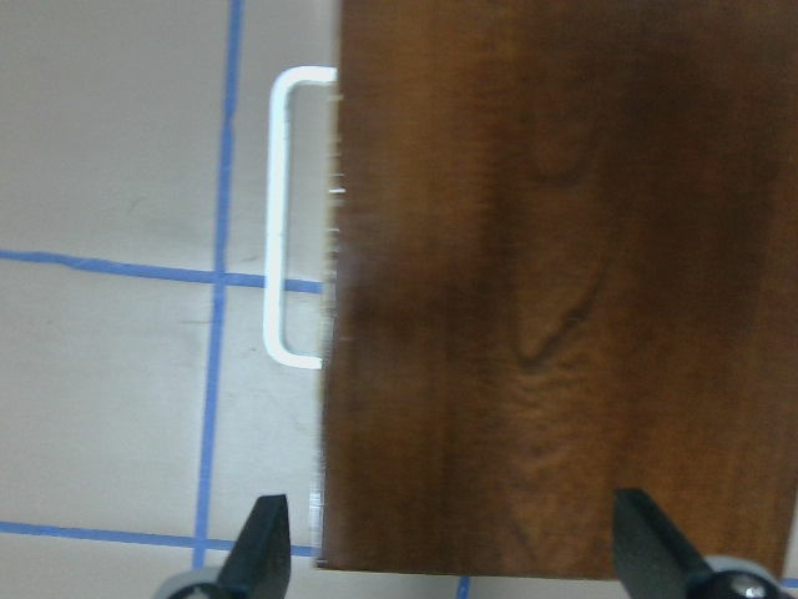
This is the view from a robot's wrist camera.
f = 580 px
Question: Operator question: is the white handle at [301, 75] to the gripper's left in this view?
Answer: yes

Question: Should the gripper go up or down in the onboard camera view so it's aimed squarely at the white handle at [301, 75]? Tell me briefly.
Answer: Up, as the camera sees it.

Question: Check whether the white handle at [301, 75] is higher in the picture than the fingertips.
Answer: Yes.

